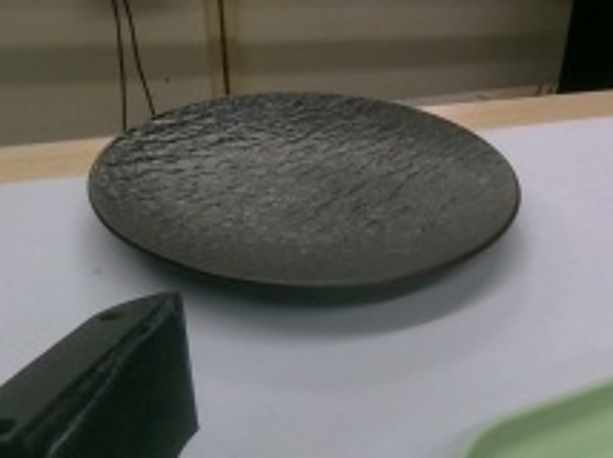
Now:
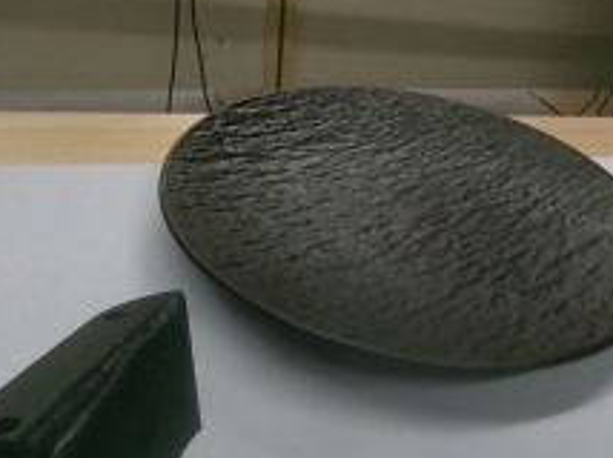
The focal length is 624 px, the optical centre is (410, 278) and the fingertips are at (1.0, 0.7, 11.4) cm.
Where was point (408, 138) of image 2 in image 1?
[310, 131]
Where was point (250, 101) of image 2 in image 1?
[167, 114]
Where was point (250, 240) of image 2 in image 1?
[167, 219]
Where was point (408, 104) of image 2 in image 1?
[309, 102]
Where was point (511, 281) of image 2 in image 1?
[391, 230]
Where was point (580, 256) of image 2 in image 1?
[452, 204]
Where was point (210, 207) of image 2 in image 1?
[133, 198]
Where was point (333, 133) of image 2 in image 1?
[243, 133]
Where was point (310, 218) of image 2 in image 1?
[222, 200]
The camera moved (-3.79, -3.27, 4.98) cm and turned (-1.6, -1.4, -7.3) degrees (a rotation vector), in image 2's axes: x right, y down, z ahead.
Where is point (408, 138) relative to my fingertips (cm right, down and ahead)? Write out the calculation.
In image 1: (310, 131)
Lens distortion: small
Without the rotation = (310, 131) rotated by (1.6, 1.4, 7.3) degrees = (346, 102)
Disparity in x = 346 - 408 = -62 px
Pixels from centre = 346 - 410 = -64 px
Depth = (focal length · move right - pixels from centre · move ahead) / disparity = (624 · (-3.79) - (-64) · 4.98) / (-62) = (-2364.96 - (-318.72)) / (-62) = -2046.24 / (-62) = 33.0 cm
Right of the camera = (x - centre x) · depth / focal length = (408 - 410) · 33.0 / 624 = -0.1 cm
Down from the camera = (y - centre y) · depth / focal length = (138 - 278) · 33.0 / 624 = -7.4 cm
Offset = (right, down, depth) - fingertips = (-0.1, -7.4, 33.0) - (1.0, 0.7, 11.4) = (-1.1, -8.1, 21.6) cm
If I closed now, would that point be between the fingertips? no
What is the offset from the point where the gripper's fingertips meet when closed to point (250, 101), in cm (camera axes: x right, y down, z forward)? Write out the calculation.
In image 1: (167, 114)
Lens distortion: small
Without the rotation = (167, 114) rotated by (1.6, 1.4, 7.3) degrees = (206, 68)
Disparity in x = 206 - 250 = -44 px
Pixels from centre = 206 - 410 = -204 px
Depth = (focal length · move right - pixels from centre · move ahead) / disparity = (624 · (-3.79) - (-204) · 4.98) / (-44) = (-2364.96 - (-1015.92)) / (-44) = -1349.04 / (-44) = 30.7 cm
Right of the camera = (x - centre x) · depth / focal length = (250 - 410) · 30.7 / 624 = -7.9 cm
Down from the camera = (y - centre y) · depth / focal length = (101 - 278) · 30.7 / 624 = -8.7 cm
Offset = (right, down, depth) - fingertips = (-7.9, -8.7, 30.7) - (1.0, 0.7, 11.4) = (-8.9, -9.4, 19.3) cm
If I closed now, would that point be between the fingertips? no
